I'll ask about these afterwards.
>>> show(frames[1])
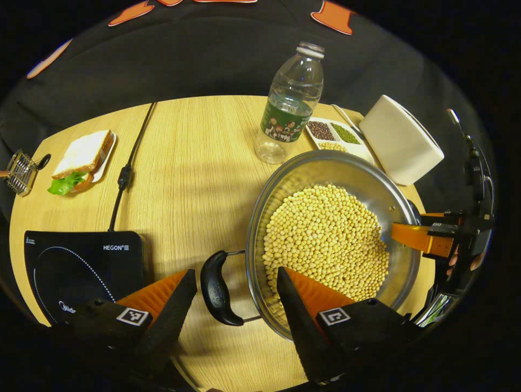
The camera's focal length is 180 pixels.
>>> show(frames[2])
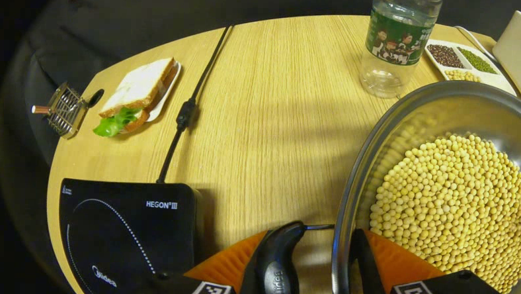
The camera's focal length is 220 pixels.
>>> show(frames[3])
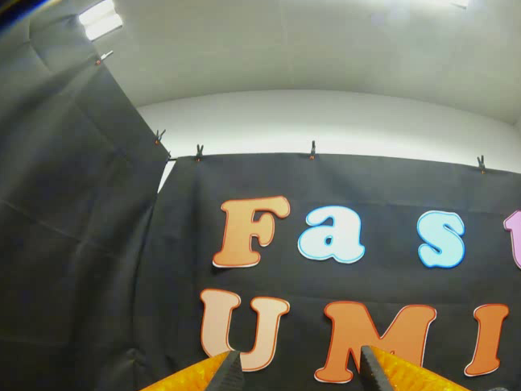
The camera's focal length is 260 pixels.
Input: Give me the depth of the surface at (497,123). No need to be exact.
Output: The surface at (497,123) sits about 140 centimeters away.
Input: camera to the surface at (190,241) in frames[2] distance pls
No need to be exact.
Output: The camera is 14 centimeters from the surface at (190,241) in frames[2].
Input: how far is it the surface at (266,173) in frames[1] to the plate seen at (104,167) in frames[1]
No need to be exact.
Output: 27 centimeters
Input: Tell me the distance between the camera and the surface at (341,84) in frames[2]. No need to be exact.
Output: Roughly 22 centimeters from the viewpoint.
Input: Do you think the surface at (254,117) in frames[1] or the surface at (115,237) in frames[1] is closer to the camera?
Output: The surface at (115,237) in frames[1] is nearer the lens.
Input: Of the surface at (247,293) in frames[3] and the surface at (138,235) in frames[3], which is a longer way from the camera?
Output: That would be the surface at (138,235) in frames[3].
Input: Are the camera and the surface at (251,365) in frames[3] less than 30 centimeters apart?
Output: nope
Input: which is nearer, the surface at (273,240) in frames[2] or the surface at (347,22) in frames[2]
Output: Closer: the surface at (273,240) in frames[2]
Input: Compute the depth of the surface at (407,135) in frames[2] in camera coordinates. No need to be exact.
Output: Estimated at 14 centimeters.
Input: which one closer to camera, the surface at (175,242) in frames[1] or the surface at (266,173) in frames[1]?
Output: The nearer one is the surface at (175,242) in frames[1].
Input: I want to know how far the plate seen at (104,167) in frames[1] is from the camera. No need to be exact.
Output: The plate seen at (104,167) in frames[1] sits about 20 centimeters away.
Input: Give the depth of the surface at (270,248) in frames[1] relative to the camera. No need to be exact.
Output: Depth: 19 centimeters.
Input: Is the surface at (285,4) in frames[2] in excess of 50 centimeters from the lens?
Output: nope
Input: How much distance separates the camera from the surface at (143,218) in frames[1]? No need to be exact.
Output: 19 centimeters or so.
